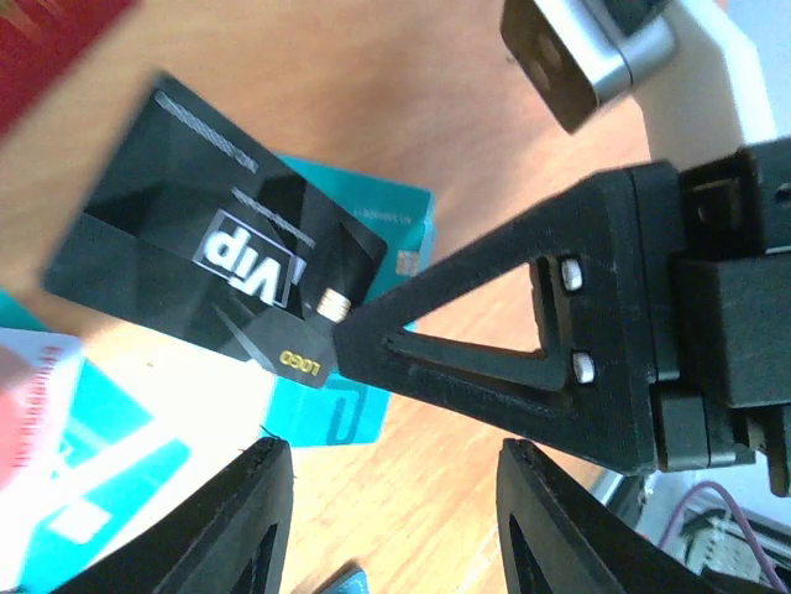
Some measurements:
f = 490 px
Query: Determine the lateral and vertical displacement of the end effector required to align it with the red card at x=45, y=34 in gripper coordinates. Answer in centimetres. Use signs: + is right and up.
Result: [-6.7, 7.6]
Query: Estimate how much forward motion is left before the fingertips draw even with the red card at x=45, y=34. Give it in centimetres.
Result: 3.1
